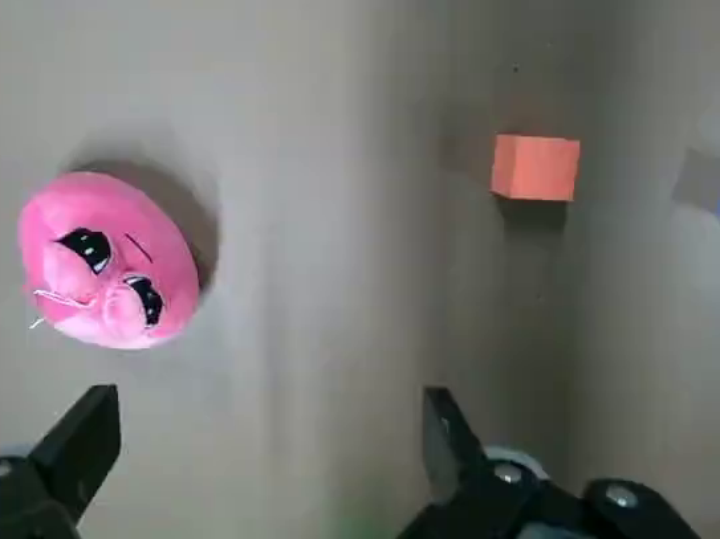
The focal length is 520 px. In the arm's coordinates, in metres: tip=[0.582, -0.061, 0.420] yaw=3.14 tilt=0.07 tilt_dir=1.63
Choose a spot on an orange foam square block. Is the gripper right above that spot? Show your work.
Orange foam square block: at (532, 167)
Where the gripper would land: (297, 200)
Error right in the picture ≈ 0.234 m
Error up in the picture ≈ 0.039 m
Picture right, in the arm's axes = (cos(yaw), sin(yaw)) = (cos(3.14), sin(3.14)) = (-1.000, 0.002)
Picture up, in the arm's axes = (-sin(yaw), cos(yaw)) = (-0.002, -1.000)
Move = error right × picture right + error up × picture up = 0.234 × (-1.000, 0.002) + 0.039 × (-0.002, -1.000) = (-0.234, -0.039) m
Target = tip + move = (0.582, -0.061) + (-0.234, -0.039) = (0.348, -0.100) m
Distance to move = √((-0.234)² + (-0.039)²) = 0.237 m
Lined up (within 0.02 m)? 0.237 ≥ 0.02, so no
